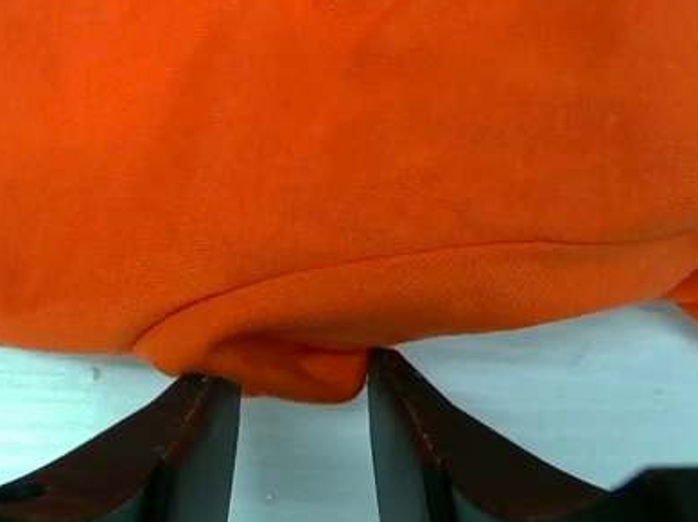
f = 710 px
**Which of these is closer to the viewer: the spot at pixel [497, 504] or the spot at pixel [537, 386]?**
spot at pixel [497, 504]

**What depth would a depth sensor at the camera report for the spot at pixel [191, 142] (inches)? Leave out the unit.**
5.4

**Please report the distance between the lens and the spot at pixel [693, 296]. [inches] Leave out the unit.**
6.1

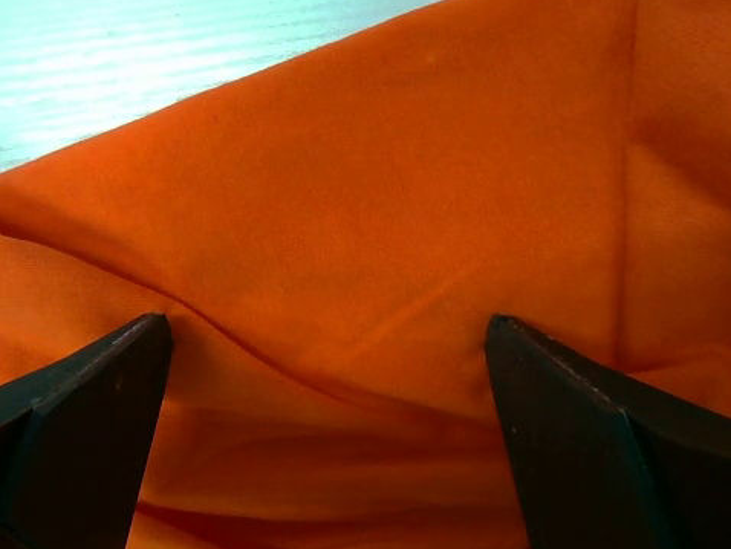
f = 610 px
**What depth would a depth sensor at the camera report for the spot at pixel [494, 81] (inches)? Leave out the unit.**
5.6

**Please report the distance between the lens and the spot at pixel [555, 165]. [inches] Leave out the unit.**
5.7

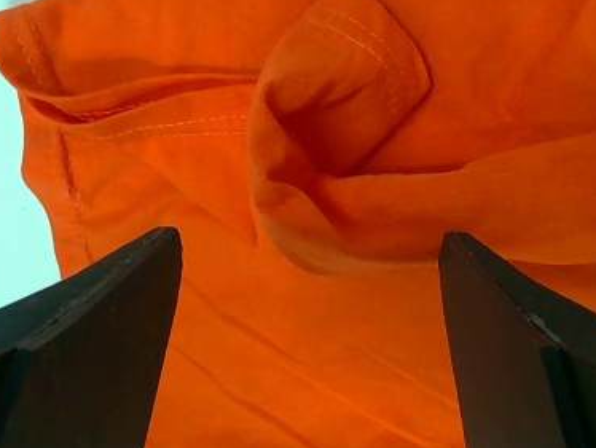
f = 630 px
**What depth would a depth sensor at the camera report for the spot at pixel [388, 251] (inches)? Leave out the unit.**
7.6

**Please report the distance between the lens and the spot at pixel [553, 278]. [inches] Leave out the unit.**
8.1

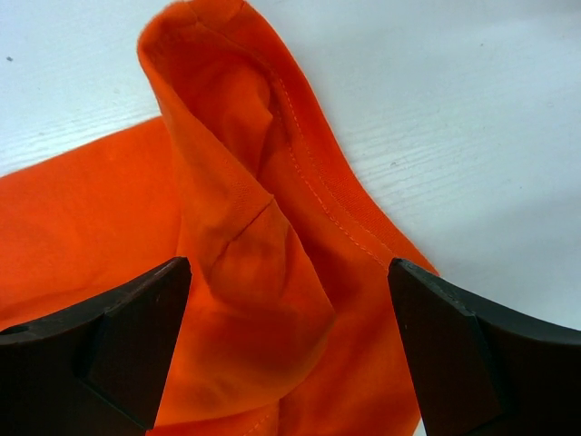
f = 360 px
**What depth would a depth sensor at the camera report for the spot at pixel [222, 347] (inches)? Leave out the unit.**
6.1

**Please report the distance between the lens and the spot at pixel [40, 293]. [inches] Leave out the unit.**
7.5

